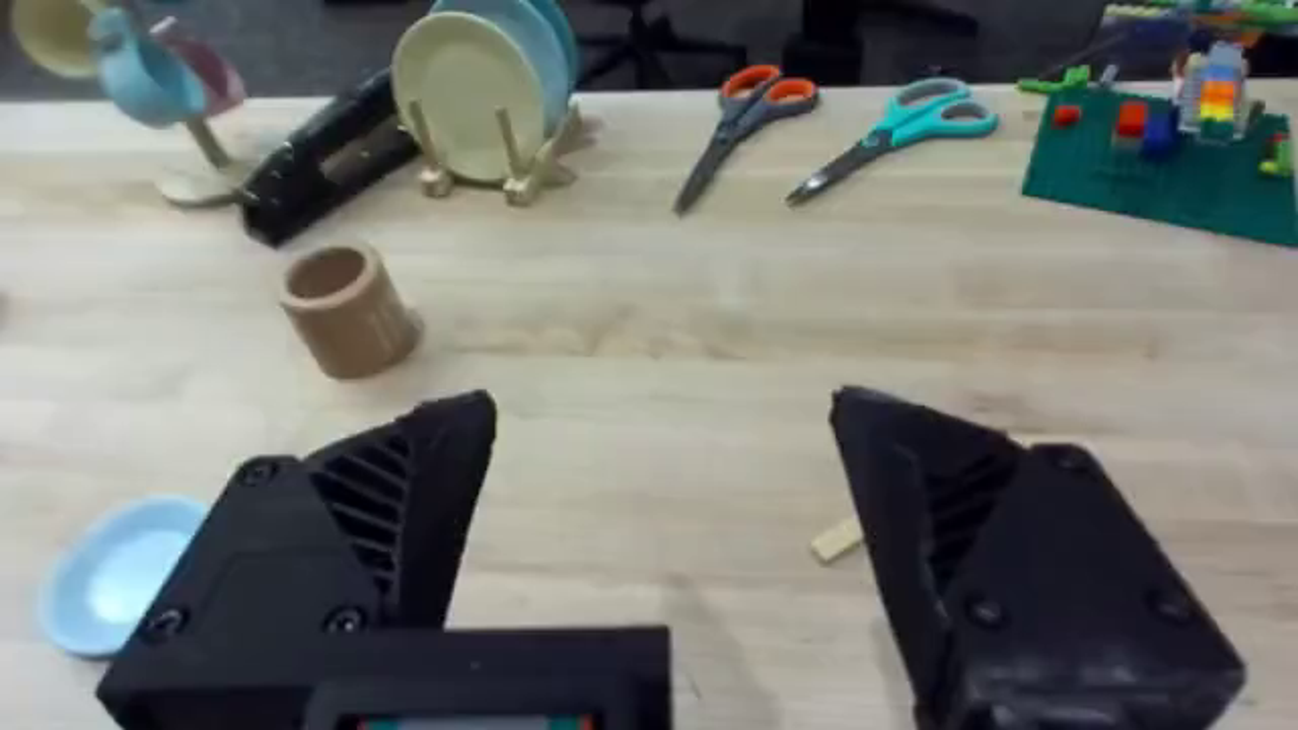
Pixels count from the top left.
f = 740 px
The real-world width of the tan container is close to 57 mm.
